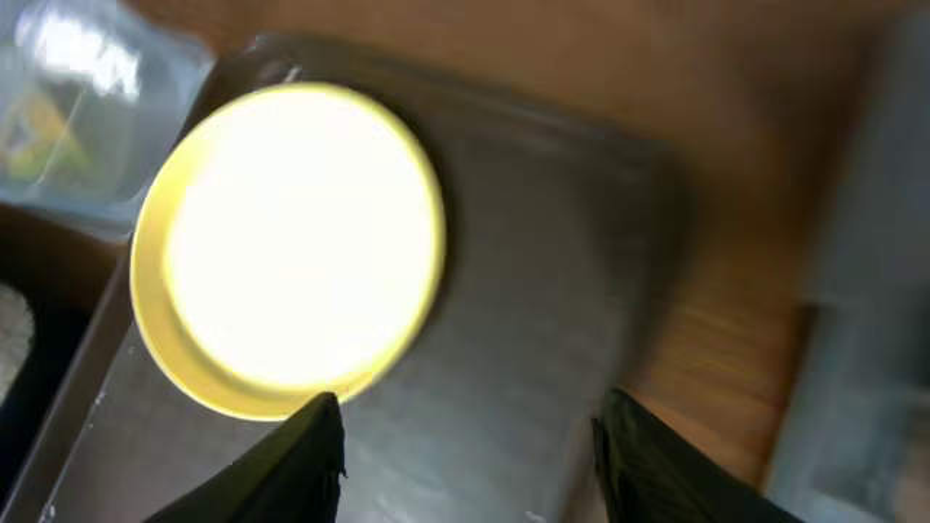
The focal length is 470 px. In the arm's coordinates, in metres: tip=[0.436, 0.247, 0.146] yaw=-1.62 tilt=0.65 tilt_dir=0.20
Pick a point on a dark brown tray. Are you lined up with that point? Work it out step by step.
Dark brown tray: pixel (467, 438)
Where the gripper would land, going straight down: (519, 385)
Offset right in the image ≈ -0.027 m
Offset up in the image ≈ -0.027 m
Image right, in the arm's axes = (cos(yaw), sin(yaw)) = (cos(-1.62), sin(-1.62)) = (-0.049, -0.999)
Image up, in the arm's axes = (-sin(yaw), cos(yaw)) = (0.999, -0.049)
Move = offset right * image right + offset up * image up = -0.027 * (-0.049, -0.999) + (-0.027) * (0.999, -0.049) = (-0.026, 0.028) m
New position = tip + move = (0.436, 0.247) + (-0.026, 0.028) = (0.410, 0.275) m
Length of the move = sqrt((-0.026)^2 + 0.028^2) = 0.038 m
Lined up (within 0.02 m)? 0.038 >= 0.02, so no
